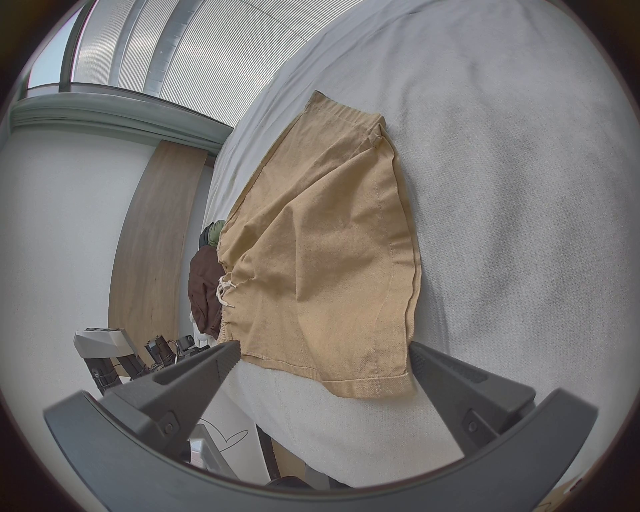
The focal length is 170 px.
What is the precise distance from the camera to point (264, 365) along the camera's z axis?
0.269 meters

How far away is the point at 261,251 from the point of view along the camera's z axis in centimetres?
23.5

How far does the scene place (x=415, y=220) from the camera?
137mm

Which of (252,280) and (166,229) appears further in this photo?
(166,229)

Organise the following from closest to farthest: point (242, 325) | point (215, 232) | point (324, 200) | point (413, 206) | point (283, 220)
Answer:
point (413, 206) < point (324, 200) < point (283, 220) < point (242, 325) < point (215, 232)

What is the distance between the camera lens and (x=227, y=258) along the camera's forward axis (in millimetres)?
337

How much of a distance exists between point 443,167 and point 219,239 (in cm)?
53.4

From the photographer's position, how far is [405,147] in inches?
5.74

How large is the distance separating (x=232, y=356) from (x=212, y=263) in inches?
20.37

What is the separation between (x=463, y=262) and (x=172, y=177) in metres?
1.435

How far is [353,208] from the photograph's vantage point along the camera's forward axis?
0.159 meters

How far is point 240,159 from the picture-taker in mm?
534

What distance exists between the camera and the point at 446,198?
118 mm

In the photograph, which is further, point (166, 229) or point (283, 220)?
point (166, 229)

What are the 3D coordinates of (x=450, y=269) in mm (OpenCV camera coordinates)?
(100, 10, 113)

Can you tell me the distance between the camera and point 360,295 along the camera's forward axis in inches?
5.97

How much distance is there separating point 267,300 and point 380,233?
215mm

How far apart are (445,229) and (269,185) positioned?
0.326 meters

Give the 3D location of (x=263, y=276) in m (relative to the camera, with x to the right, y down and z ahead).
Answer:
(-0.084, 0.030, 0.251)

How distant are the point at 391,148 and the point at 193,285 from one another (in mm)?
637

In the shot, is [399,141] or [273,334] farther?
[273,334]

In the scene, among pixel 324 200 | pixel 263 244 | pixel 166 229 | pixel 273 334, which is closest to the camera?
pixel 324 200

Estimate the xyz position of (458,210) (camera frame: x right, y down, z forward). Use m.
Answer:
(0.110, -0.036, 0.111)
